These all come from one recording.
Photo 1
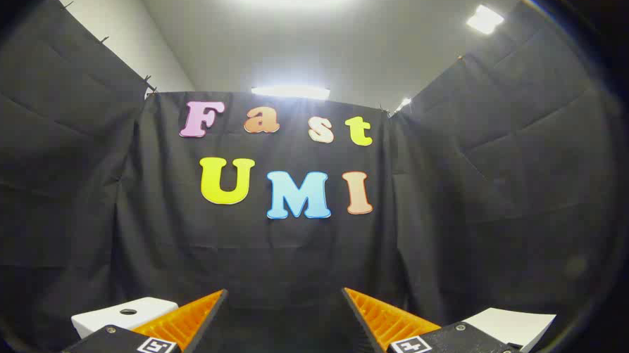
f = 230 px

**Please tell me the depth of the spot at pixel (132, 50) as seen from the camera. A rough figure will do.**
5 feet

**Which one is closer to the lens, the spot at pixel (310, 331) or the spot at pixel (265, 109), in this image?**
the spot at pixel (310, 331)

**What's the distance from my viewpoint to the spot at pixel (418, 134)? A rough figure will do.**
4 feet

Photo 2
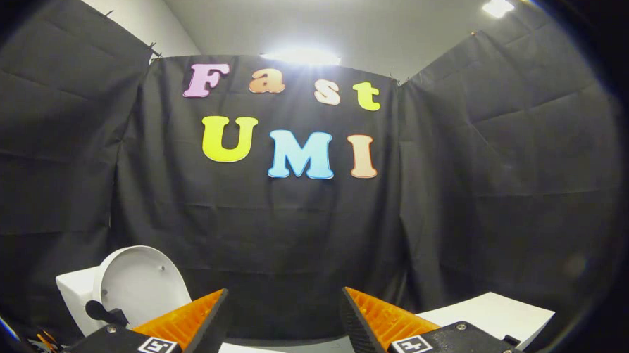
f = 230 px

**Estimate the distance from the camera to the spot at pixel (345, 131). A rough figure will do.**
4 feet

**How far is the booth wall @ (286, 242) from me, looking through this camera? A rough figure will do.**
4 feet

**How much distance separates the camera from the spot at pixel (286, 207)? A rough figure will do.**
4 feet

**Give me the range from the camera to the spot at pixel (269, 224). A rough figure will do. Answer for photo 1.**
4 feet

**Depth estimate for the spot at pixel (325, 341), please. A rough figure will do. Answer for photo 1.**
3 feet

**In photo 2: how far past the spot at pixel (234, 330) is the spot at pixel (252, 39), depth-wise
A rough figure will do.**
6 feet

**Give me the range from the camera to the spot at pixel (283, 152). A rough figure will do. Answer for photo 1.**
5 feet

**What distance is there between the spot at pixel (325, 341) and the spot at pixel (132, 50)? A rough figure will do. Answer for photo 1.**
11 feet

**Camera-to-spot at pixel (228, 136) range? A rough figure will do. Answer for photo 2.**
4 feet

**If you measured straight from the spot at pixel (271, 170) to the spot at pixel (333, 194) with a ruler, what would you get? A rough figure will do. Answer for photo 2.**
1 foot

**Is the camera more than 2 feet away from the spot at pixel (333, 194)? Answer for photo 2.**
yep

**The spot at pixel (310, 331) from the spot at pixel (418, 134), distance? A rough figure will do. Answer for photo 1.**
5 feet

